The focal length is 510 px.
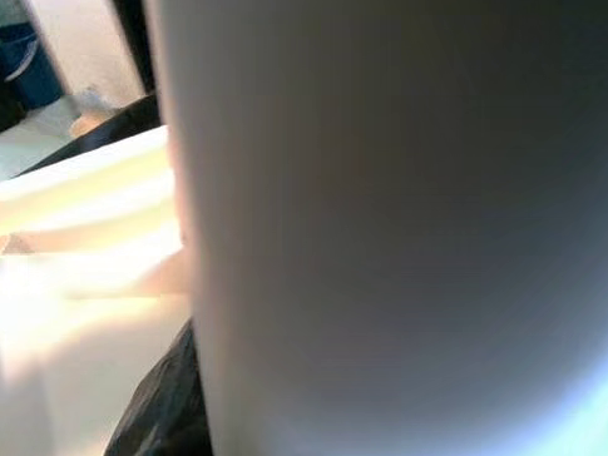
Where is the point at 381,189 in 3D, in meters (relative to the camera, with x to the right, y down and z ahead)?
(0.008, -0.004, 0.051)

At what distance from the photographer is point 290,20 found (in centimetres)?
4.8

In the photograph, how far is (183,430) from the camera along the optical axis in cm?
6.3

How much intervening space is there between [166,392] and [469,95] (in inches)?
2.07

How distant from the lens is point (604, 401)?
0.193 feet

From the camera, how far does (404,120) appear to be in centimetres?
4.8

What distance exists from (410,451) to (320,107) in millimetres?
42

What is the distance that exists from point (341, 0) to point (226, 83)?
0.048ft

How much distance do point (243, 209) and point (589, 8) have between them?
0.124 feet

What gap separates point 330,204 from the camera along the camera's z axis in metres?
0.053

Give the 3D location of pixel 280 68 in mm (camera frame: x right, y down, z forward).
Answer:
(-2, -15, 49)

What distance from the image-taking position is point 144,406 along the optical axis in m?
0.068

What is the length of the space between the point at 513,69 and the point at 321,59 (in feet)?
0.058

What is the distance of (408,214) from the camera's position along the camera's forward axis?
51 mm

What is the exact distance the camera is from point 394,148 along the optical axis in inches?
1.93

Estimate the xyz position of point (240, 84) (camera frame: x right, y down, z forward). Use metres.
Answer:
(-0.006, -0.015, 0.052)

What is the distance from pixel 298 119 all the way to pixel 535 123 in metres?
0.022

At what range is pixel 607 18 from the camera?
4.3 cm
